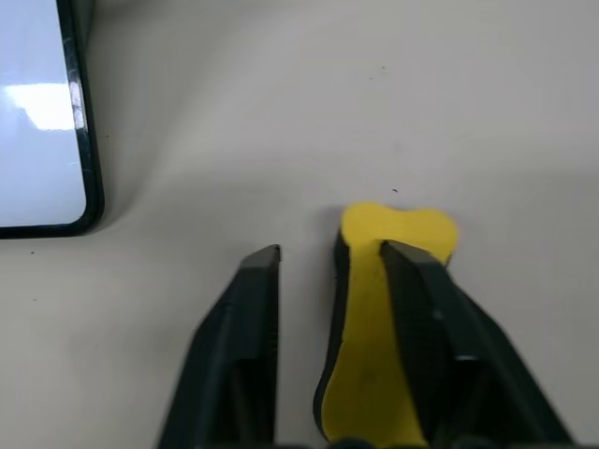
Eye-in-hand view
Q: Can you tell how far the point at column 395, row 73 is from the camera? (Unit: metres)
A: 0.126 m.
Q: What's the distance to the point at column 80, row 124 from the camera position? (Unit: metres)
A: 0.102 m.
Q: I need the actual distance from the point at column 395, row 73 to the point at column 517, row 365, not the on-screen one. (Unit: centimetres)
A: 9.8 cm.
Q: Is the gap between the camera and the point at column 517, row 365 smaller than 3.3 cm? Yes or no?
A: No.
